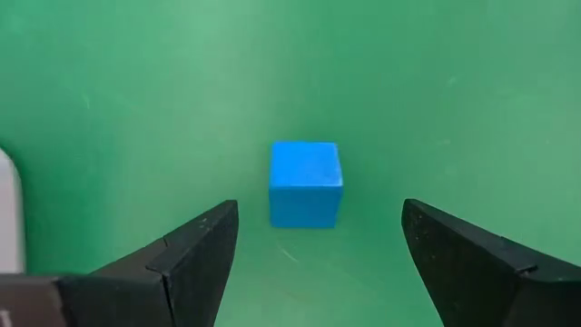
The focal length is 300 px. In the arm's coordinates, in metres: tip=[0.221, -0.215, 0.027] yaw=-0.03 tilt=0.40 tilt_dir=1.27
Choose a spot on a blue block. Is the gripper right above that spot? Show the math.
Blue block: pixel (305, 187)
Where the gripper would land: (311, 211)
Gap right in the picture: about -0.004 m
Gap up in the picture: about 0.011 m
Picture right, in the arm's axes = (cos(yaw), sin(yaw)) = (cos(-0.03), sin(-0.03)) = (1.000, -0.030)
Picture up, in the arm's axes = (-sin(yaw), cos(yaw)) = (0.030, 1.000)
Move = gap right * picture right + gap up * picture up = -0.004 * (1.000, -0.030) + 0.011 * (0.030, 1.000) = (-0.004, 0.011) m
Target = tip + move = (0.221, -0.215) + (-0.004, 0.011) = (0.217, -0.204) m
Length of the move = sqrt((-0.004)^2 + 0.011^2) = 0.012 m
Lined up (within 0.02 m)? 0.012 < 0.02, so yes
